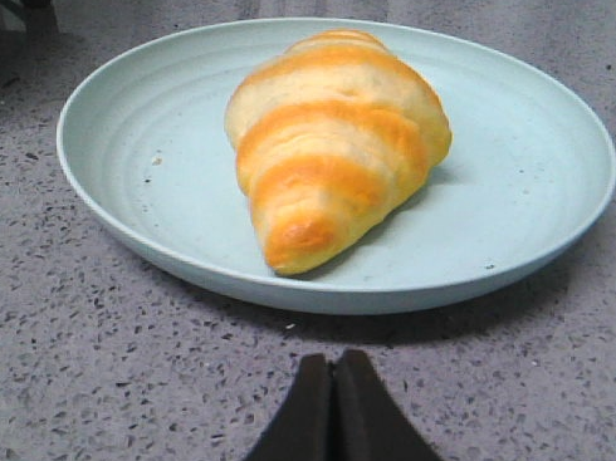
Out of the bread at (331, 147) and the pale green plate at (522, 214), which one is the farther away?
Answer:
The pale green plate.
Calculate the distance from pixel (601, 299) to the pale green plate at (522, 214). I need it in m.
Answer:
approx 0.044 m
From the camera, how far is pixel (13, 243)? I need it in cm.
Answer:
Around 21.1 cm.
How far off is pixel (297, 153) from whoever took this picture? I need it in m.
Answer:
Depth: 0.196 m.
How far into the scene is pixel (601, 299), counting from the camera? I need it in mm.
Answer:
It's roughly 196 mm from the lens.
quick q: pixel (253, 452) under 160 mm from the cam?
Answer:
Yep.
